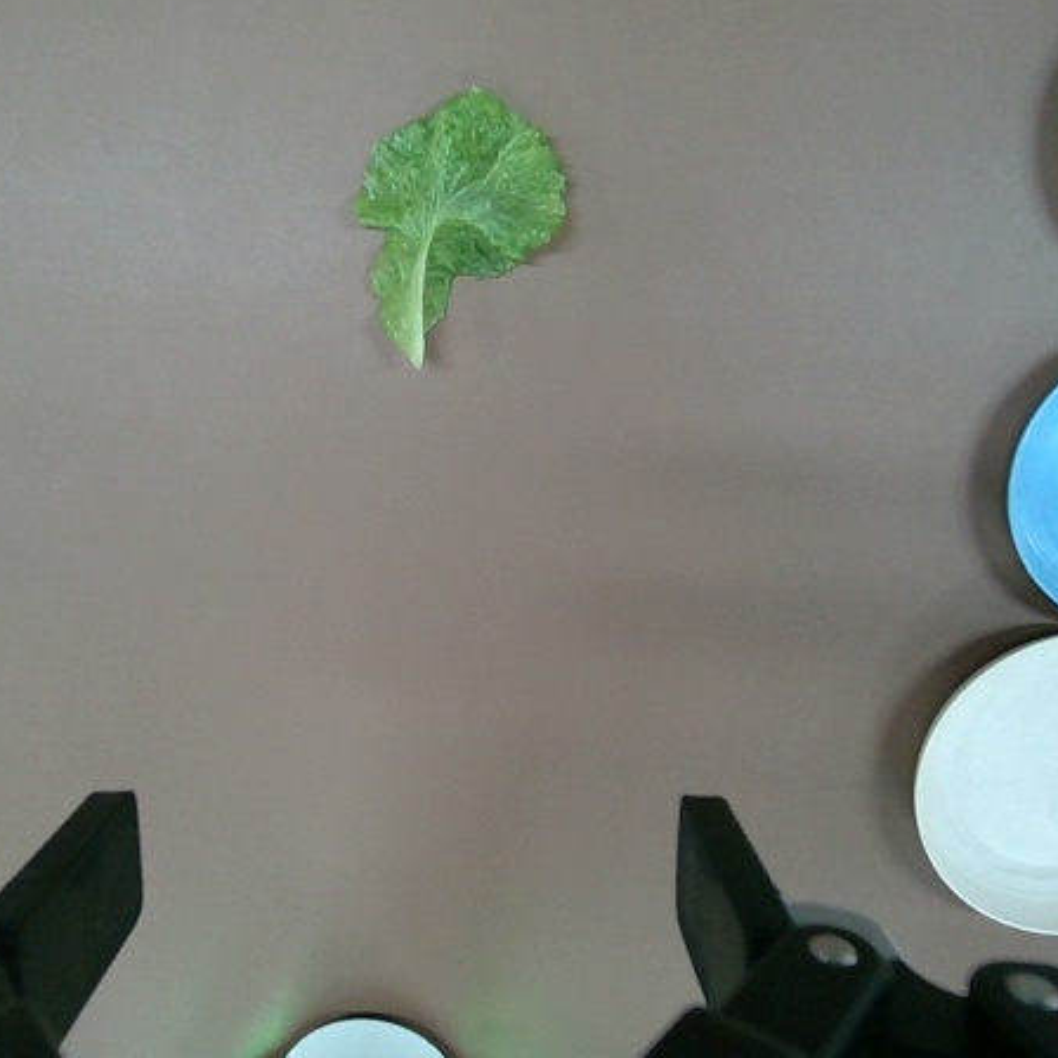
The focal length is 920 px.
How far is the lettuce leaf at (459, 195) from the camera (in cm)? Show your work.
Physical size ≈ 13.8 cm
Edges: (372, 281), (530, 125)
Size in the image = √((530 - 372)² + (281 - 125)²) = 222 px
Depth = focal length × physical size / size in the image = 920 × 13.8 / 222 = 57.2 cm
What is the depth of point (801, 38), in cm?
56.1
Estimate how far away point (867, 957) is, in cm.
10.4
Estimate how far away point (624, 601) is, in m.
0.633
